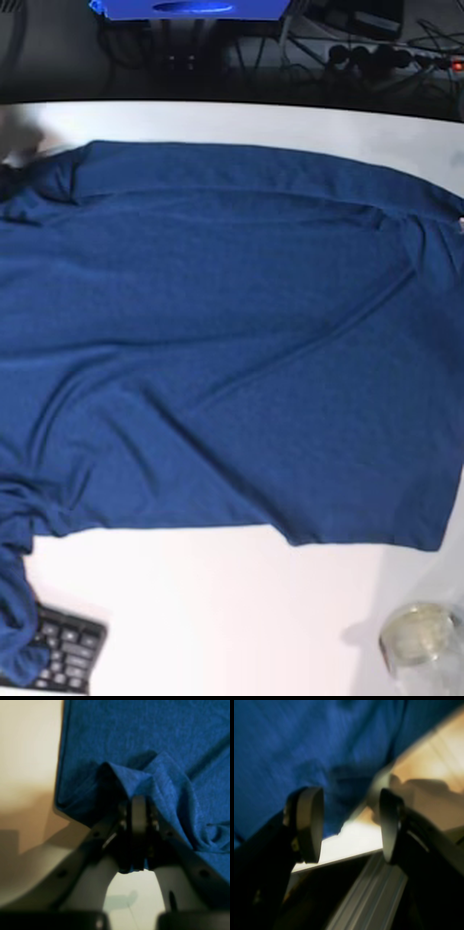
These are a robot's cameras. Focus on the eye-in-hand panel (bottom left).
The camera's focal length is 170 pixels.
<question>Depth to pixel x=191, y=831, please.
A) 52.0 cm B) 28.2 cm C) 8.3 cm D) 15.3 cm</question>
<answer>D)</answer>
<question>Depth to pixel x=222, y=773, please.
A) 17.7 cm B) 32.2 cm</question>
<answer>A)</answer>
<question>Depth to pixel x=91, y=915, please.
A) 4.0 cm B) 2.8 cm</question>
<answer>A)</answer>
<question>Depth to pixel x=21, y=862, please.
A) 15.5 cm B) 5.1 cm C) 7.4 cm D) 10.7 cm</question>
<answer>A)</answer>
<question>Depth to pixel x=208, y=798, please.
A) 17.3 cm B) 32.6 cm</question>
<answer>A)</answer>
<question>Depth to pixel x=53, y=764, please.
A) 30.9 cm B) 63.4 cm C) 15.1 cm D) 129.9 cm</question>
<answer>C)</answer>
